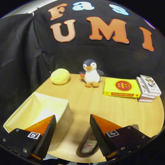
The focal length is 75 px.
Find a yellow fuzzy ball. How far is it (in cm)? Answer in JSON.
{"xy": [60, 76], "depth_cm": 57.3}
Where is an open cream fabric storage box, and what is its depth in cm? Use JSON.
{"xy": [57, 107], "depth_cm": 32.6}
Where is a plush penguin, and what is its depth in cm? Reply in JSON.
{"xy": [91, 73], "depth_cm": 52.5}
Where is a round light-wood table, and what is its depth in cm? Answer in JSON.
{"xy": [117, 110], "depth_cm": 34.8}
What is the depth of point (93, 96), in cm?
47.4
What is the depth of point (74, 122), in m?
0.338
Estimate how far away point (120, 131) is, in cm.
6.2
